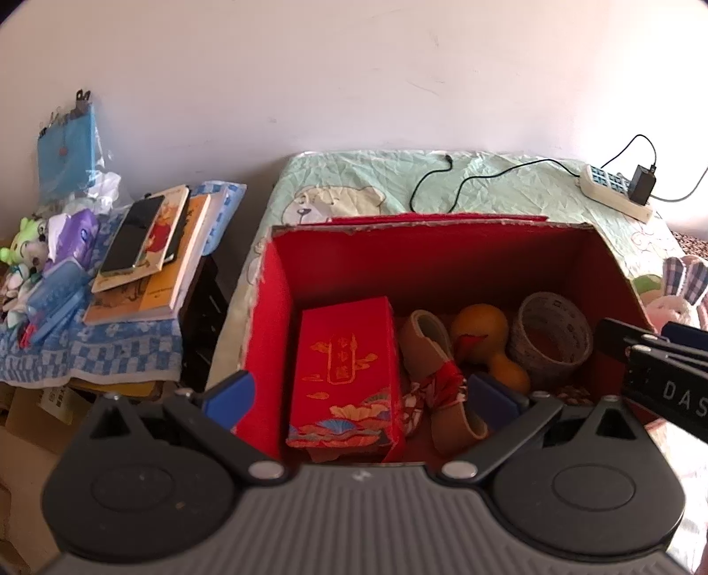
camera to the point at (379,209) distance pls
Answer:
approx. 45.2 centimeters
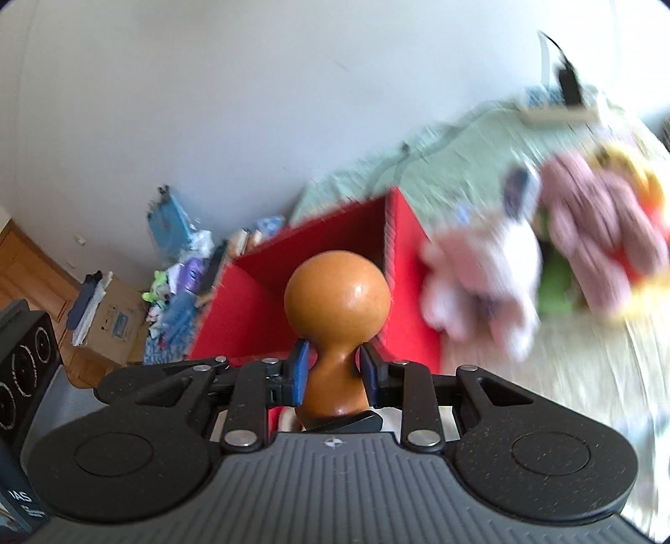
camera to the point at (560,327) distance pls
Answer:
approx. 23.3 centimeters
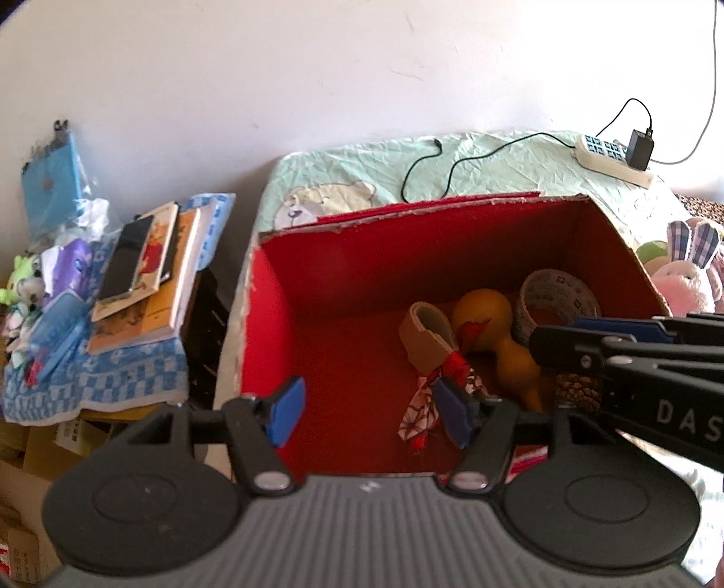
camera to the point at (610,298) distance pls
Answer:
approx. 24.5 centimeters
